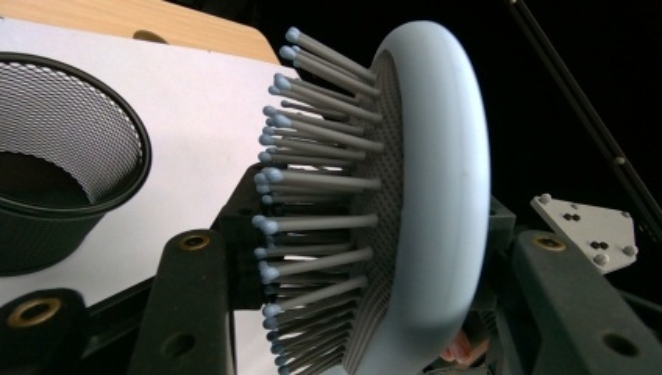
Q: What's the distance from my viewpoint to the surface at column 383, row 261?
A: 7.5 cm
Q: Where along the depth axis is the surface at column 231, row 219, counting from the camera?
A: 8.2 cm
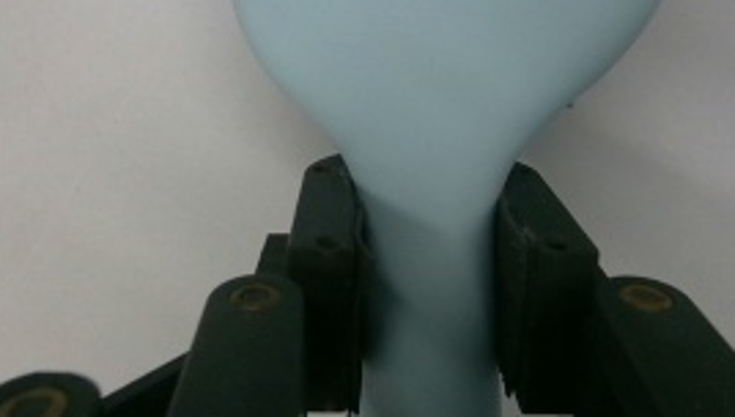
Q: What's the distance from my viewpoint to the surface at column 154, row 42?
A: 14.0 cm
Q: Where along the depth axis is the surface at column 86, row 179, counting from the camera?
A: 14.8 cm
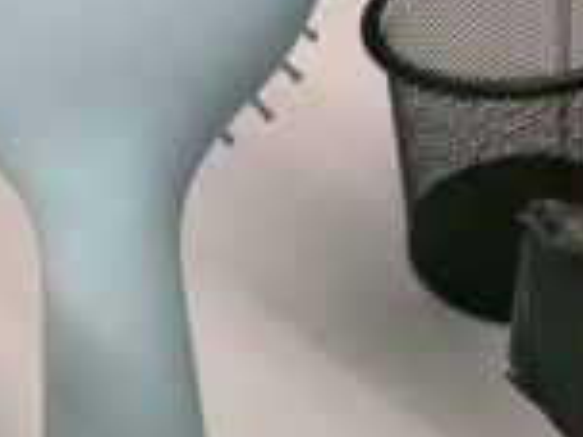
Q: What's the distance from my viewpoint to the surface at column 404, row 1?
A: 27.6 cm
Q: Where along the depth axis is the surface at column 561, row 300, counting from the camera?
A: 9.4 cm
